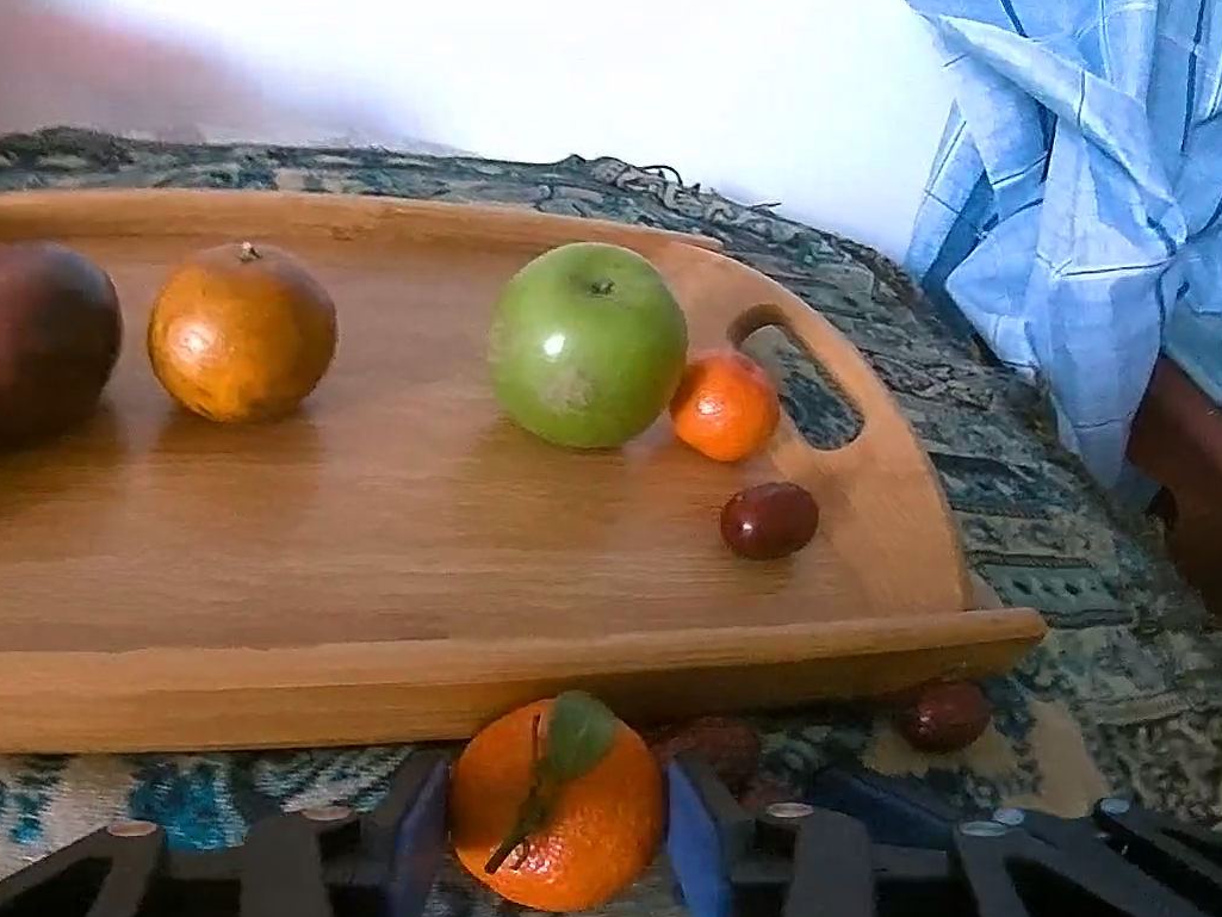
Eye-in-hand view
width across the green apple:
56 mm
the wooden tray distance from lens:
214 mm
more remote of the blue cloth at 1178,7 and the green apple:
the blue cloth
